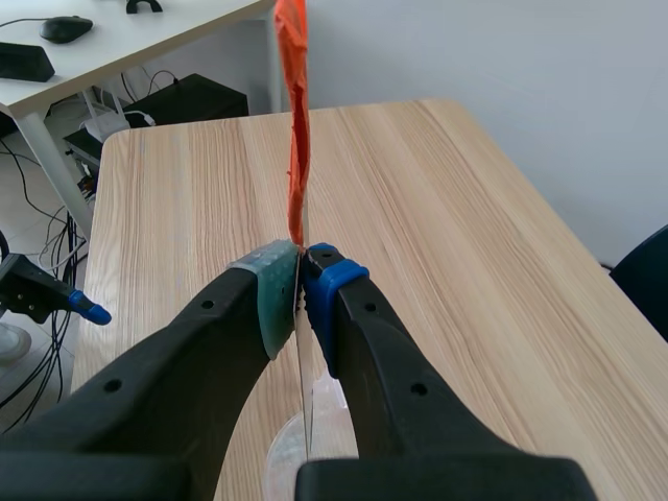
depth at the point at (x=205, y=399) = 80 mm
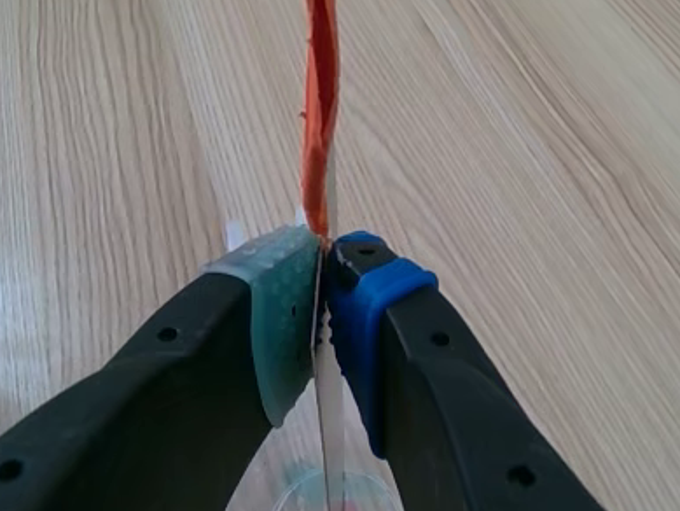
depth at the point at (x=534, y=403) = 264 mm
